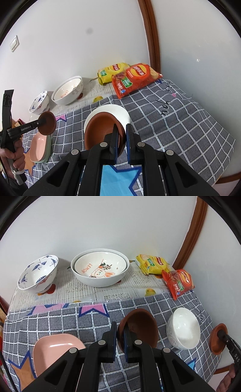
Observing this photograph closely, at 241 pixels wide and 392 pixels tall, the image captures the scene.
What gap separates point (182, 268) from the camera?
517 millimetres

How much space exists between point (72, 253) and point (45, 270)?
13.6 cm

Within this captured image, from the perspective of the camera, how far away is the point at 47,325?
0.612 feet

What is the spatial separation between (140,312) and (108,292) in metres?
0.175

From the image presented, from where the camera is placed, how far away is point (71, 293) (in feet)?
0.882

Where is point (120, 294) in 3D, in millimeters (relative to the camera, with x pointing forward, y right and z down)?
(284, 5, -20)

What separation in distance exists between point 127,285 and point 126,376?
278 mm

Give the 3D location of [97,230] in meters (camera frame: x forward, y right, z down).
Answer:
(0.275, -0.082, -0.274)

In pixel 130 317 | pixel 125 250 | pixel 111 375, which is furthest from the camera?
pixel 125 250

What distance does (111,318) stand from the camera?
0.790 feet

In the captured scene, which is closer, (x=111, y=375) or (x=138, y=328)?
(x=138, y=328)

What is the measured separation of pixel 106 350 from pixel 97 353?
0.034 feet

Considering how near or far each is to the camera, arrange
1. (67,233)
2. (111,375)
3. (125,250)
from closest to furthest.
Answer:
(111,375)
(67,233)
(125,250)

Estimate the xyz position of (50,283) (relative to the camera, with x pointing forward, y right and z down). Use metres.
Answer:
(0.237, -0.223, -0.057)

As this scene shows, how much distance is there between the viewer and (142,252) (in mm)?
417

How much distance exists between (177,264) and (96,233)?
0.548m

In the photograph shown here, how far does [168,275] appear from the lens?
0.314m

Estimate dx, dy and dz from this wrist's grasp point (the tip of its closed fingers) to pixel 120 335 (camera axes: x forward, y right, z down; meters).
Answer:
(-0.030, 0.002, 0.005)

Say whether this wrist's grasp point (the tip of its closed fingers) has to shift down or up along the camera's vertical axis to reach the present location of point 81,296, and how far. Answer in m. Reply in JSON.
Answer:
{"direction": "up", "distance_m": 0.048}

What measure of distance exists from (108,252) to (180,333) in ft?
1.295

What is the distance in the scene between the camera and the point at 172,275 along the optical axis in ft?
1.004

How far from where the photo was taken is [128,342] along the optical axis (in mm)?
77

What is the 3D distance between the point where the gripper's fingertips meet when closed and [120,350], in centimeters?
10.5

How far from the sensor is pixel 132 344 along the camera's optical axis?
7.5cm

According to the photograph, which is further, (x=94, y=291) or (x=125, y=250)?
(x=125, y=250)

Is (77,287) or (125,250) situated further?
(125,250)

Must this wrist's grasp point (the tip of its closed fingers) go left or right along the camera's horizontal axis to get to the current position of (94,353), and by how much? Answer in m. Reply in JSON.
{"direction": "left", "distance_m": 0.018}
